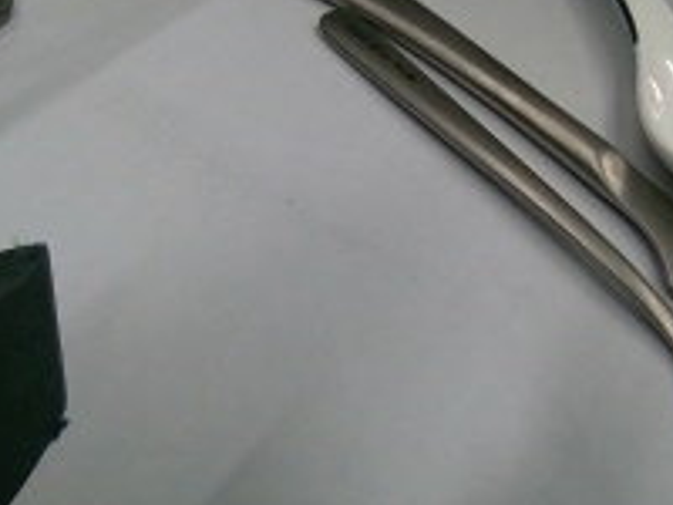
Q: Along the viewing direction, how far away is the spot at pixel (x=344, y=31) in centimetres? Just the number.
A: 19.9
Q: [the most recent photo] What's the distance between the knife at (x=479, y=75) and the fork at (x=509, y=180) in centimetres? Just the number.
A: 3.8
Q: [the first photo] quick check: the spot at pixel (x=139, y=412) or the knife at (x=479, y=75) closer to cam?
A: spot at pixel (x=139, y=412)
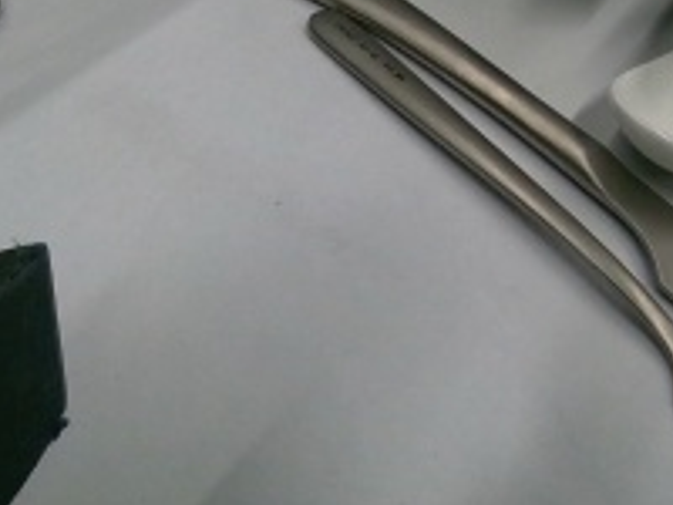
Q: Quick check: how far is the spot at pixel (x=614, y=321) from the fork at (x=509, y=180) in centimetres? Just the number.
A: 3.9
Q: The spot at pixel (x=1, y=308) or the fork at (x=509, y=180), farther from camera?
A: fork at (x=509, y=180)
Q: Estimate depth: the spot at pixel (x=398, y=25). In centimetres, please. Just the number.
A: 20.0
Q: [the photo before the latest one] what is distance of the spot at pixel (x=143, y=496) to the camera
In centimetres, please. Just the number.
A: 12.3
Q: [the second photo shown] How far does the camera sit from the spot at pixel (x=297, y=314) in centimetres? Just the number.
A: 14.6
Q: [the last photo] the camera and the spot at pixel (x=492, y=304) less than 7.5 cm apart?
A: no
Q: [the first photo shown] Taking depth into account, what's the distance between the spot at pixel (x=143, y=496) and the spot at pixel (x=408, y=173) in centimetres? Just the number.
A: 9.2
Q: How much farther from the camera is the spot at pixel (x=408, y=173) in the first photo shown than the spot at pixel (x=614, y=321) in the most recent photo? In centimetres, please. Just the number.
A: 2.3
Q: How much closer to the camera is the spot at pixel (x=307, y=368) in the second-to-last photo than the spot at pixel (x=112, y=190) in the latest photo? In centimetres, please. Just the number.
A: 2.4
